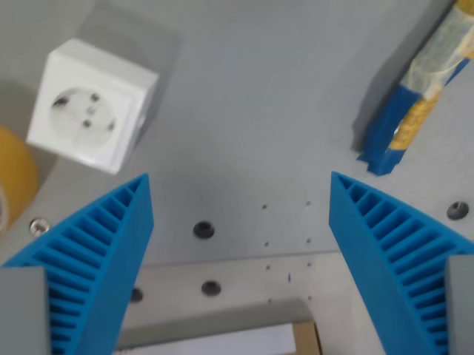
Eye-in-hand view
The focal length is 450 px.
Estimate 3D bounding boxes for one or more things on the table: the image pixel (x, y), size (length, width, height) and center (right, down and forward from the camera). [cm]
white power socket: [92, 105]; [6.4, 6.4, 5.1]; [-9.4, -4.9, 30.6] cm

